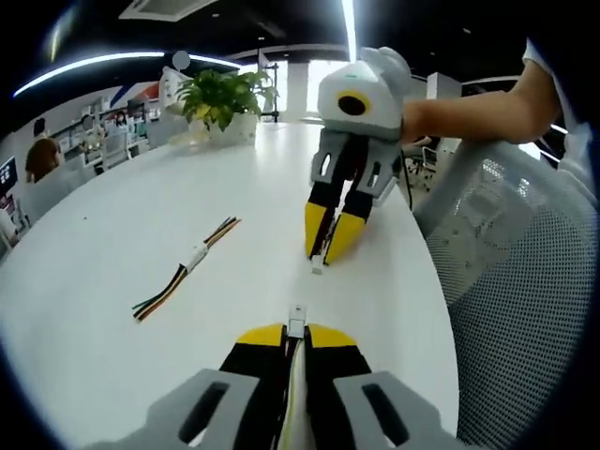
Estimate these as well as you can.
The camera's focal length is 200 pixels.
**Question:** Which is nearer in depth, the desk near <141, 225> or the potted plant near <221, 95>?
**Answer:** The desk is nearer.

